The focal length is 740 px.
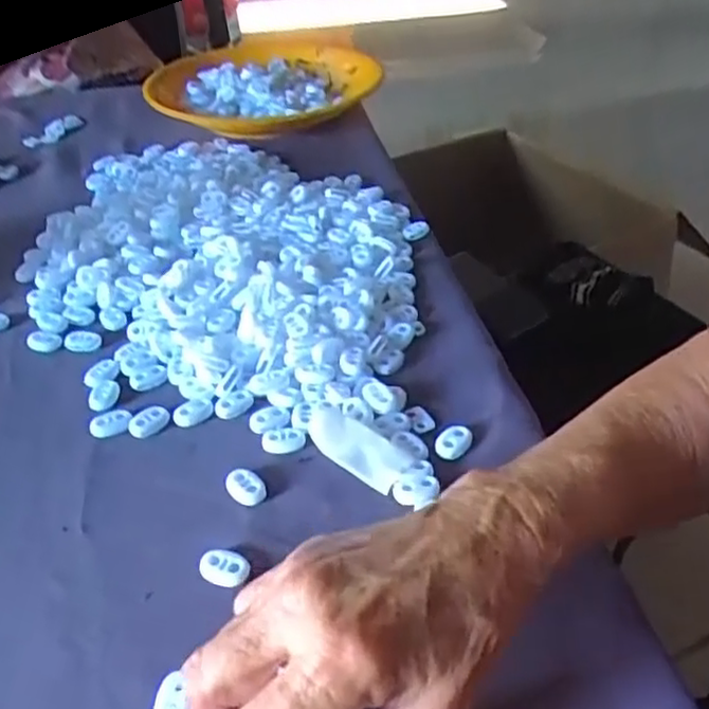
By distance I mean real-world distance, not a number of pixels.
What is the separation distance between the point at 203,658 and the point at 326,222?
1.249 feet

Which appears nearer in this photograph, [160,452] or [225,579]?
[225,579]

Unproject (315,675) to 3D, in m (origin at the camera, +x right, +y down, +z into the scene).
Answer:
(-0.011, 0.091, 0.208)

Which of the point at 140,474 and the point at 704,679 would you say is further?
the point at 704,679

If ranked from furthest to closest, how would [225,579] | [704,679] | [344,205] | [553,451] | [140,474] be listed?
[704,679]
[344,205]
[140,474]
[225,579]
[553,451]

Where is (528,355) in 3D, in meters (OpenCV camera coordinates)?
(0.165, 0.001, 0.696)

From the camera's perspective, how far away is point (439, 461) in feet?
1.244

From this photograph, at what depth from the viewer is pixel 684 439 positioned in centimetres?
29.6

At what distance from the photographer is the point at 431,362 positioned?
43.9 cm

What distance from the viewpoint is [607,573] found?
1.051ft

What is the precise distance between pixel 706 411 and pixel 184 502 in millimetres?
238

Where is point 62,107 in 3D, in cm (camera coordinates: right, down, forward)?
(-31.0, -26.3, 78.3)

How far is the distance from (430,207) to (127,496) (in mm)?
1072

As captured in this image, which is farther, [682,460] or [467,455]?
[467,455]

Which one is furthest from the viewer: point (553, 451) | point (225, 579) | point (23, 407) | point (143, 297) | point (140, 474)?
point (143, 297)

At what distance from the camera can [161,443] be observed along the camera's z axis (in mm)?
391

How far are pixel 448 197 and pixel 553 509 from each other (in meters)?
1.113

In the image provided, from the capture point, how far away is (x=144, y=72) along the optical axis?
0.837 metres

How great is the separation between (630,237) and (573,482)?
947 mm

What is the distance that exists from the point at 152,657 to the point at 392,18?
7.079 ft

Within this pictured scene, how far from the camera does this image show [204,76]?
2.527 ft

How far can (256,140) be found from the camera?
2.284 feet

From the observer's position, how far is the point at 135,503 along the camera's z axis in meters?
0.359
